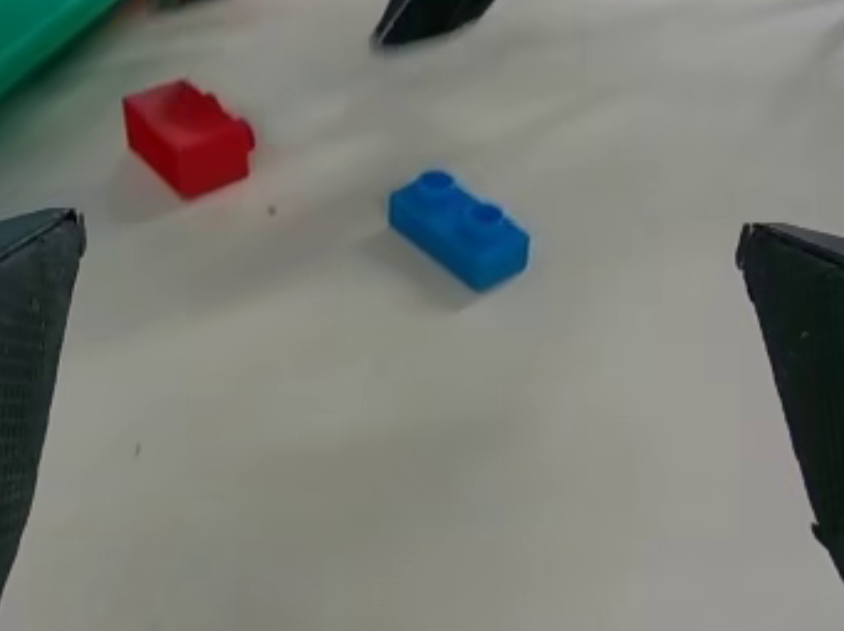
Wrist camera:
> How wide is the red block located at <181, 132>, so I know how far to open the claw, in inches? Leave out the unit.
0.9
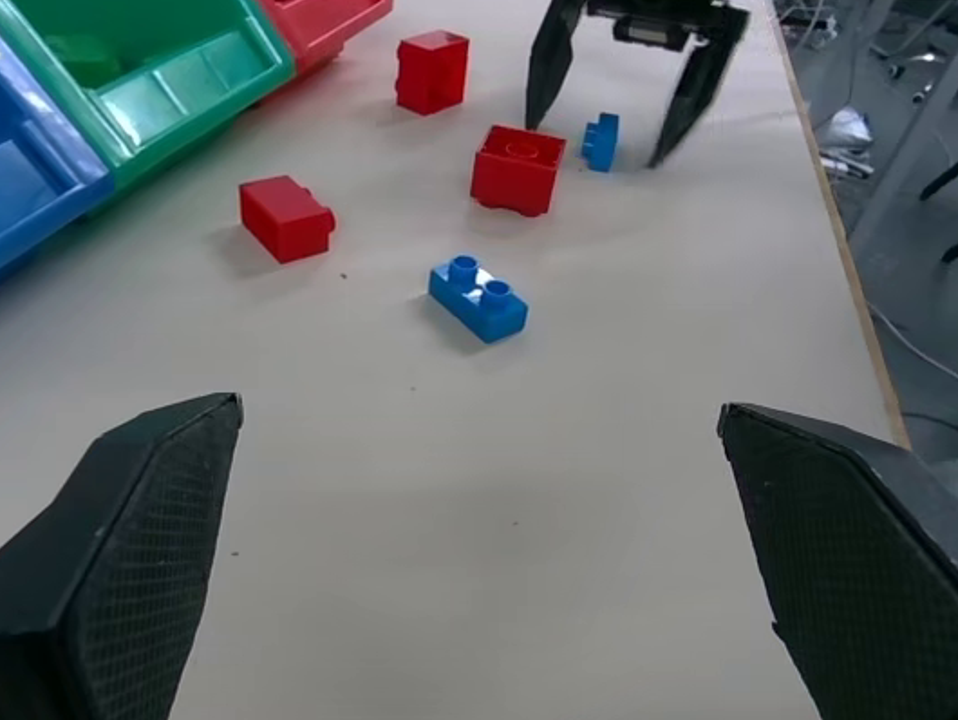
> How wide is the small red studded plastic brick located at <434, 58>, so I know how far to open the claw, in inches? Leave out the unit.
1.2
